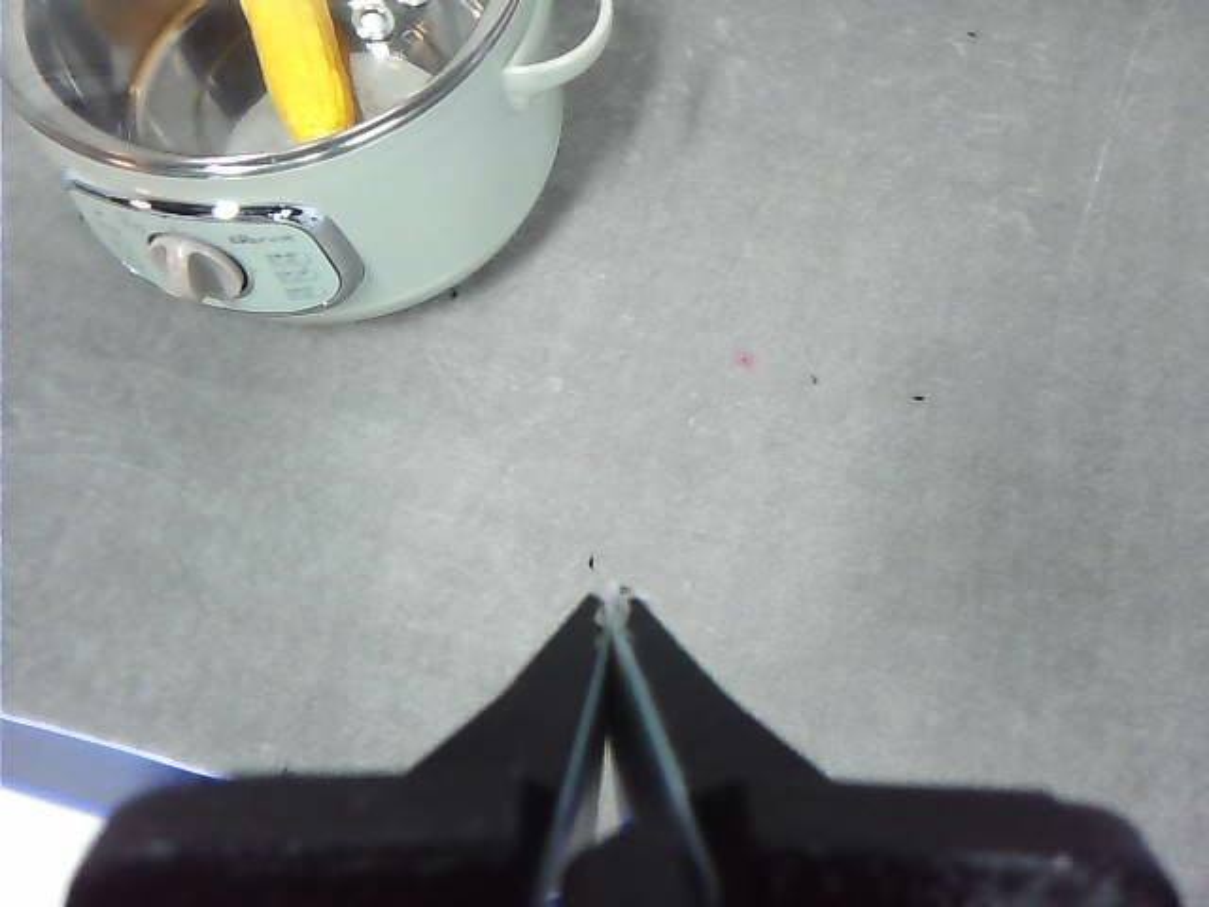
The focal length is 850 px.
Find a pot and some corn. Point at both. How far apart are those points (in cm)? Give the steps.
Pot: at (437, 210), depth ≈ 37.7 cm
Corn: at (305, 65), depth ≈ 40.6 cm
Gap across the image ≈ 10.3 cm
Depth gap = 40.6 − 37.7 = 2.9 cm
Distance = √(gap across the image² + depth gap²) = √(10.3² + 2.9²) = 10.7 cm
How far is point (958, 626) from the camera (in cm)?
39.4
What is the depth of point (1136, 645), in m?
0.392
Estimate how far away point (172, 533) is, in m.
0.411
